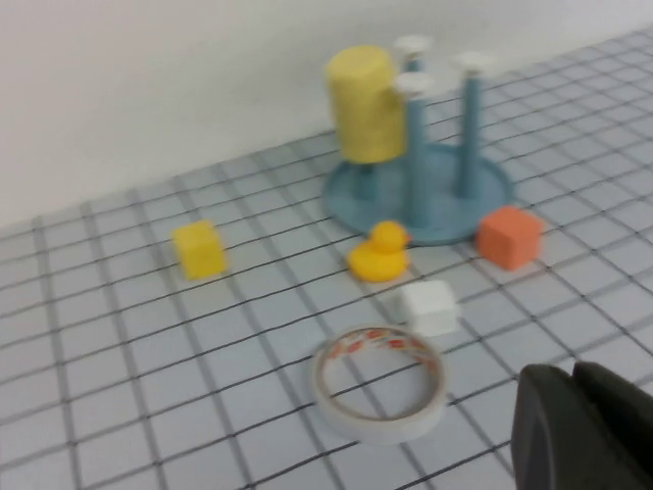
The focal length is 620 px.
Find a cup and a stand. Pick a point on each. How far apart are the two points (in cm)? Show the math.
Cup: at (366, 102), depth ~ 53.3 cm
Stand: at (492, 195), depth ~ 61.2 cm
Offset across the image ~ 14.8 cm
Depth offset = 61.2 - 53.3 = 7.9 cm
Straight-line distance = sqrt(offset across the image**2 + depth offset**2) = sqrt(14.8**2 + 7.9**2) = 16.8 cm
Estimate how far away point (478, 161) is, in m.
0.591
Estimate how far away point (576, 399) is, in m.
0.096
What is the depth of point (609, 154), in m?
0.666
